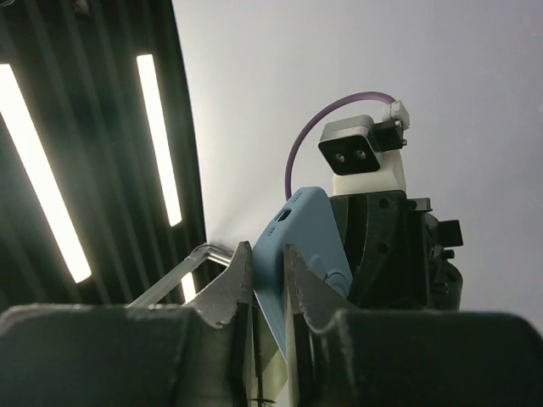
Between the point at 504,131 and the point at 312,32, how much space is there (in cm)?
35.8

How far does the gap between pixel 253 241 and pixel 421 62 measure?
62.3cm

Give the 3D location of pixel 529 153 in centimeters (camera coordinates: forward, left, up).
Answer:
(50.7, -39.4, 8.2)

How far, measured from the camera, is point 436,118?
553mm

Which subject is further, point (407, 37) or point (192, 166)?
point (192, 166)

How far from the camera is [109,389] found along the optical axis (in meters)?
0.030

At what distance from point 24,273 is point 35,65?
95.8cm

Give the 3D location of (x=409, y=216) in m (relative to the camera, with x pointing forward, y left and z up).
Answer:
(0.231, -0.094, -0.007)

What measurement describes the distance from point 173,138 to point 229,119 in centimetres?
172.6

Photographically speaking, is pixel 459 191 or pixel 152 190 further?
pixel 152 190

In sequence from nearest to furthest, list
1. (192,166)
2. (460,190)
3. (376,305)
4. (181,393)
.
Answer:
1. (181,393)
2. (376,305)
3. (460,190)
4. (192,166)

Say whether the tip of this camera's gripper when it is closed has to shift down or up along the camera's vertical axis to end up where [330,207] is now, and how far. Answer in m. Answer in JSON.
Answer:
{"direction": "up", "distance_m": 0.019}

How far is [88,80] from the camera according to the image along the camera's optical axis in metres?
1.687

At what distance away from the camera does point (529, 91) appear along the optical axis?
47.1 cm

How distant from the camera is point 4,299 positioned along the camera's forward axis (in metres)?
1.512

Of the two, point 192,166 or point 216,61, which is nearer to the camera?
point 216,61

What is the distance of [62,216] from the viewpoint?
1.572 meters

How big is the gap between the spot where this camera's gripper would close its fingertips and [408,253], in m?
0.122

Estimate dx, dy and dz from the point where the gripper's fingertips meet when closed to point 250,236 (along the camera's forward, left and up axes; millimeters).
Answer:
(810, 68, -64)

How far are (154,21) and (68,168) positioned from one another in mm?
1001

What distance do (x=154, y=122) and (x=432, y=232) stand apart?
2136 mm

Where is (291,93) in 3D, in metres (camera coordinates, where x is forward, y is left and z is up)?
(0.674, -0.034, 0.230)

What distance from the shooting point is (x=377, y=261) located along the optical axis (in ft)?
0.709

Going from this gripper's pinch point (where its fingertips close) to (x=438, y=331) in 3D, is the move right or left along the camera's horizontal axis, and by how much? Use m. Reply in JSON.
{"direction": "right", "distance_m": 0.018}

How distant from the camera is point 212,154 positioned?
882mm

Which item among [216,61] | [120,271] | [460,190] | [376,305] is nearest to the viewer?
[376,305]

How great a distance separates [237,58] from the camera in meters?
0.700
